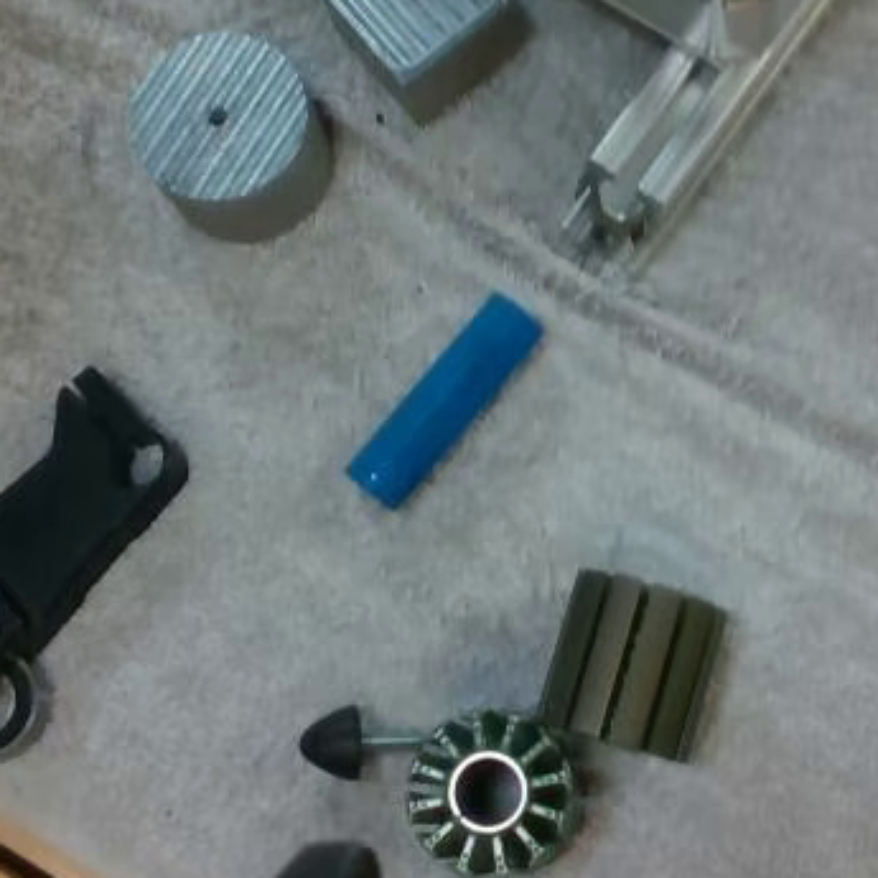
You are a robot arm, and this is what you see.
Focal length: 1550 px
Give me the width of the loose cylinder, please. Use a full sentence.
The width across the loose cylinder works out to 0.7in.
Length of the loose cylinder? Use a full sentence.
The true length of the loose cylinder, not its pixel size, is 2.6in.
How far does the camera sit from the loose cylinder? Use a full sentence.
The camera sees the loose cylinder at a depth of 16.4in.
